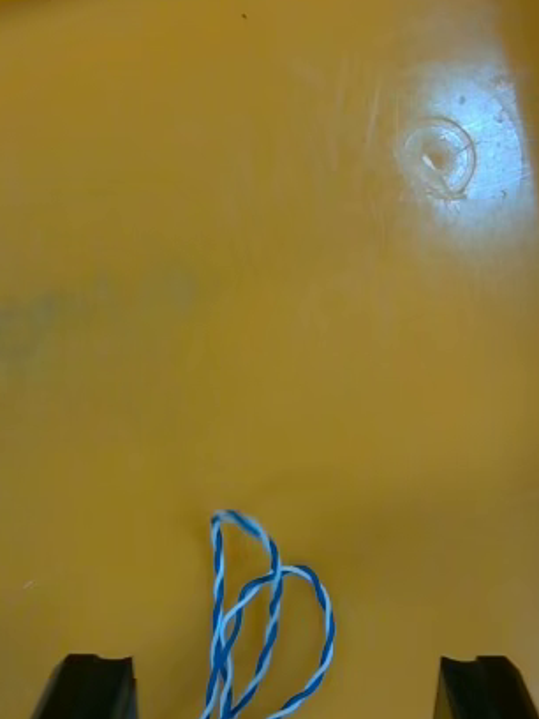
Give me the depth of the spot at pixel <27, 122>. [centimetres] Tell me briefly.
From the viewpoint of this photo, the spot at pixel <27, 122> is 14.6 centimetres away.
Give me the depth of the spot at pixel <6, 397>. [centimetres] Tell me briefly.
From the viewpoint of this photo, the spot at pixel <6, 397> is 15.1 centimetres away.
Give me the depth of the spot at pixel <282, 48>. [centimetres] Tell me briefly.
From the viewpoint of this photo, the spot at pixel <282, 48> is 14.7 centimetres away.
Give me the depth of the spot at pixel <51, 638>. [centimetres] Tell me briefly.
From the viewpoint of this photo, the spot at pixel <51, 638> is 15.6 centimetres away.
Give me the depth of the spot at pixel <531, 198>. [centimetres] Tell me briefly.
From the viewpoint of this photo, the spot at pixel <531, 198> is 15.3 centimetres away.
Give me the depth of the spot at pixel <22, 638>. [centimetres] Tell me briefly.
From the viewpoint of this photo, the spot at pixel <22, 638> is 15.6 centimetres away.
